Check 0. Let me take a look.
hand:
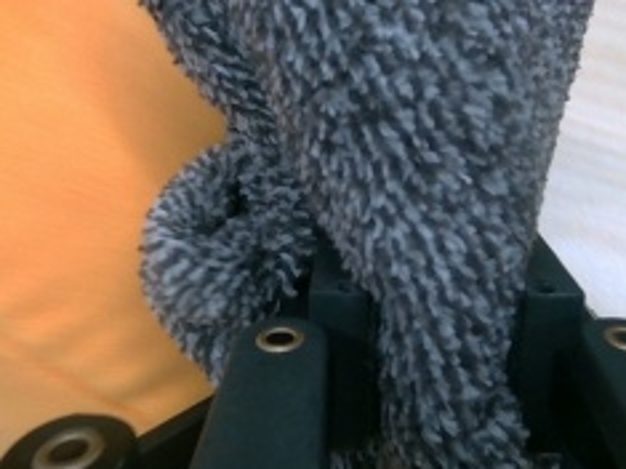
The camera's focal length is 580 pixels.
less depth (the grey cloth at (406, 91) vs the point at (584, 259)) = The grey cloth at (406, 91)
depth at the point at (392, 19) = 0.069 m
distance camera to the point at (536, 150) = 0.075 m
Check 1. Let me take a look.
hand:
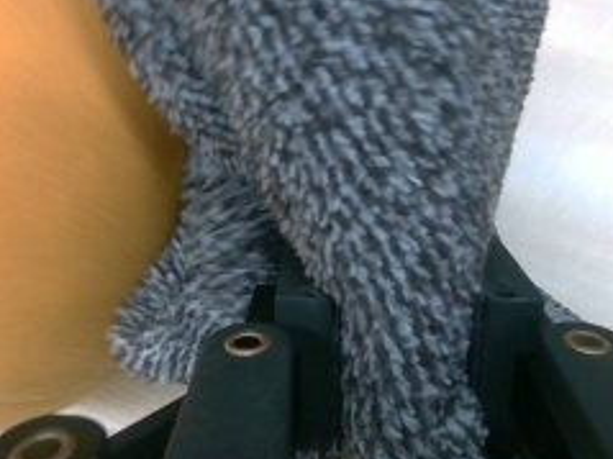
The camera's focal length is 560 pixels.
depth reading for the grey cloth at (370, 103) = 0.071 m
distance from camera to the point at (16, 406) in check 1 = 0.103 m
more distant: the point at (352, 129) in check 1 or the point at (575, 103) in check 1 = The point at (575, 103) in check 1
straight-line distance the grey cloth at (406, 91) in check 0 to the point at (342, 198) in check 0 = 0.016 m
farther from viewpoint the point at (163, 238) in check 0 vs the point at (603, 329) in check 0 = The point at (163, 238) in check 0
